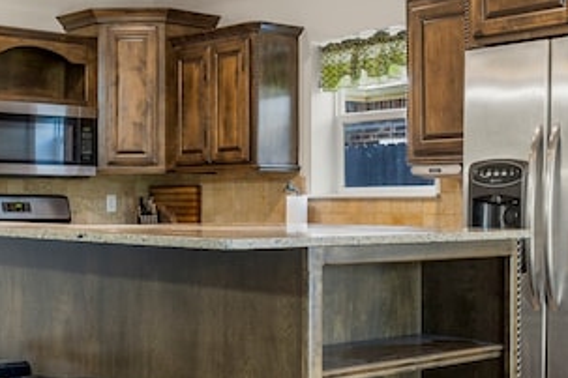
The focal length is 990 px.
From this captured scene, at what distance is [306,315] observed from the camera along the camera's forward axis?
2.11 metres

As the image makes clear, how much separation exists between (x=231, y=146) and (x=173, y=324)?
3302 millimetres

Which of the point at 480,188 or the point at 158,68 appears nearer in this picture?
the point at 480,188

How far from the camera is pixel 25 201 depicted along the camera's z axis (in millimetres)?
5973

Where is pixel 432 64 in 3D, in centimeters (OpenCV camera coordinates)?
(69, -58, 468)

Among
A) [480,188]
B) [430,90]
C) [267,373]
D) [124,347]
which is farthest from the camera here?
[430,90]

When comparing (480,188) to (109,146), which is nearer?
(480,188)

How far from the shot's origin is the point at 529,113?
3801 mm

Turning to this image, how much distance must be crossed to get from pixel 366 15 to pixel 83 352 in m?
3.15

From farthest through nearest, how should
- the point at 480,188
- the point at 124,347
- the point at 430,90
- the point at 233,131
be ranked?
the point at 233,131 → the point at 430,90 → the point at 480,188 → the point at 124,347

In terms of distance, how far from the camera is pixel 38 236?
2.42 meters

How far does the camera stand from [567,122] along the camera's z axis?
3673 millimetres

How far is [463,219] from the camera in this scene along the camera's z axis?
165 inches

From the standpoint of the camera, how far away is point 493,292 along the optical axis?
2644mm

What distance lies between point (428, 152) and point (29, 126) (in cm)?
240

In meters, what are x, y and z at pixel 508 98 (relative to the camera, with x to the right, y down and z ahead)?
(0.86, -0.35, 3.88)

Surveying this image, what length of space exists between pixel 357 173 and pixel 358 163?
0.18 ft

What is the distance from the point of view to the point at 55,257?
2.85 m

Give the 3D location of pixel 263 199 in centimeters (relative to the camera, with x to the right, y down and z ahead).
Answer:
(-13, 6, 600)

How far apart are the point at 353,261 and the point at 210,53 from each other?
379cm

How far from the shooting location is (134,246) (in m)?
2.59

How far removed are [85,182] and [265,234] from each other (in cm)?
427
